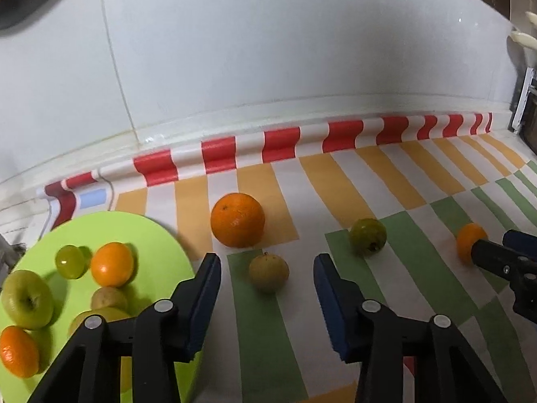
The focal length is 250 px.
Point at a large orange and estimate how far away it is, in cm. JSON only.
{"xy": [237, 214], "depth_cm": 17.3}
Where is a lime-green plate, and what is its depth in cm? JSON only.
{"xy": [163, 265], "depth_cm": 16.0}
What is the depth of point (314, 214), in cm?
21.1
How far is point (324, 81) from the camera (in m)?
0.247
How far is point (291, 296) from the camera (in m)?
0.155
